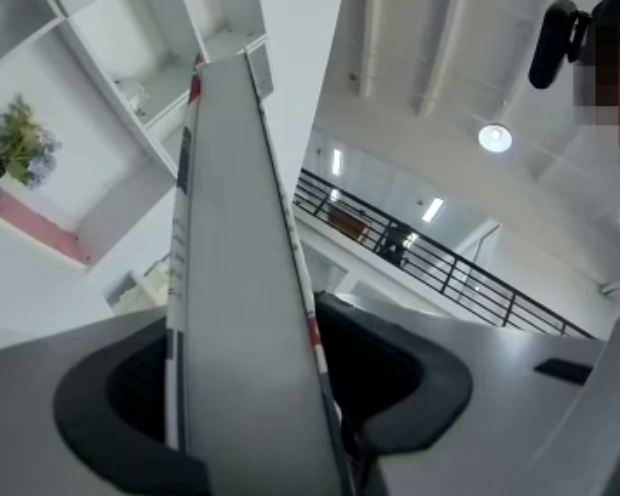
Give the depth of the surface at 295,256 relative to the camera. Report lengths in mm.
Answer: The camera is 94 mm from the surface at 295,256.
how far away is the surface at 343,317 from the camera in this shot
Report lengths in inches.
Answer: About 3.4 in.
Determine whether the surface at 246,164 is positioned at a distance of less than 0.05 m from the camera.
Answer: no
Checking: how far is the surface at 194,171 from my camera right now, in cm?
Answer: I'd say 9.7 cm.
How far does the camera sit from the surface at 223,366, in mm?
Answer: Roughly 80 mm from the viewpoint.
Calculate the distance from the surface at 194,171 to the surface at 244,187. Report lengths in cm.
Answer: Close to 2.3 cm.
